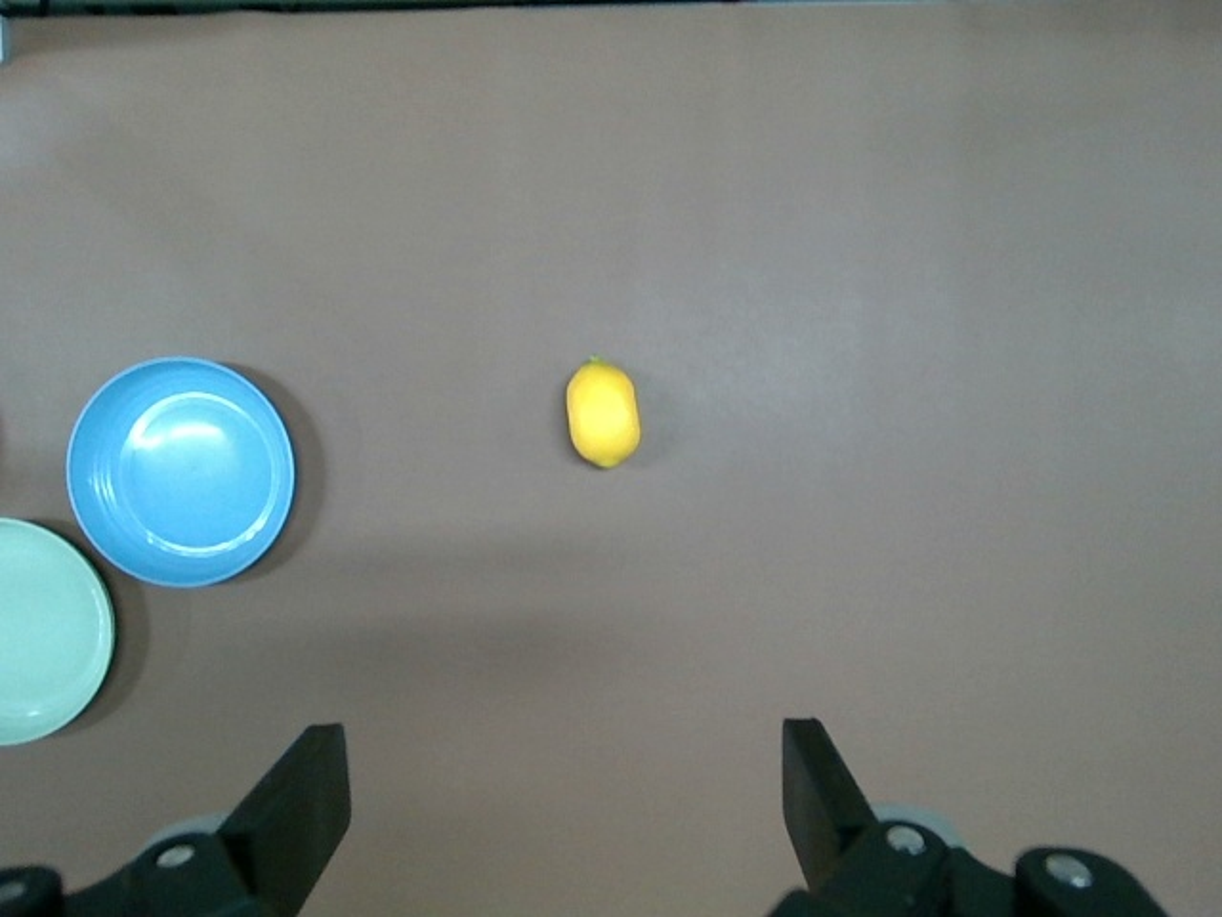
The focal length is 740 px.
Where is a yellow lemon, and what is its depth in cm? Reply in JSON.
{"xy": [602, 411], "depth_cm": 58.5}
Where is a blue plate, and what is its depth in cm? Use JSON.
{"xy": [180, 472], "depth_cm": 65.2}
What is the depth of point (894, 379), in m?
0.643
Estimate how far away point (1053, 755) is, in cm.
65.1
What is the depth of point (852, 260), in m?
0.640
